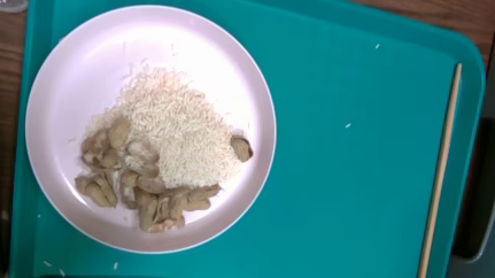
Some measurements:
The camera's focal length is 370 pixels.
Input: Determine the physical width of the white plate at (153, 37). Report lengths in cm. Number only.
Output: 18.5
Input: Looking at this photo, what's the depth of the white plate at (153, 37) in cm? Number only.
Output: 28.2
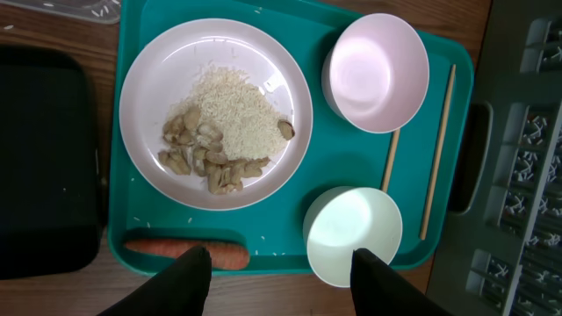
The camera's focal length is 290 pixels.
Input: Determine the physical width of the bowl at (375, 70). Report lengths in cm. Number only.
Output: 11.4
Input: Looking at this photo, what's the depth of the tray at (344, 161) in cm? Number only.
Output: 34.8
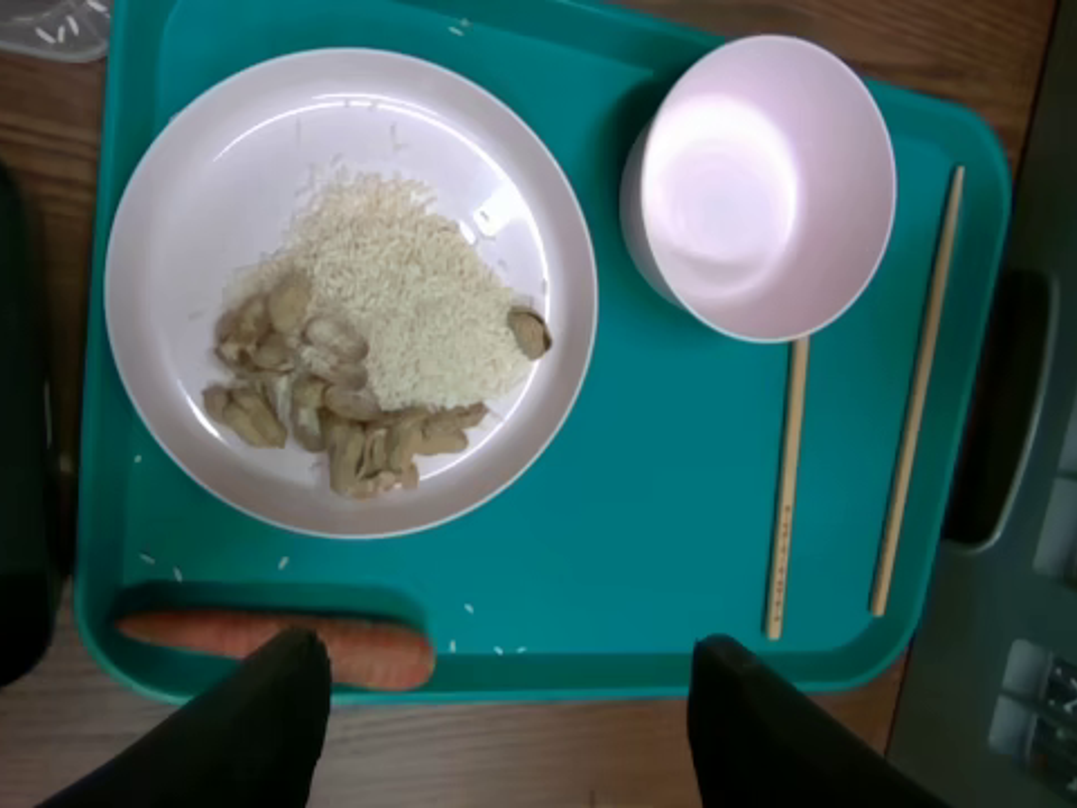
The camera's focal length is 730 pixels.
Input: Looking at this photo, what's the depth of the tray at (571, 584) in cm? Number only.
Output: 34.7
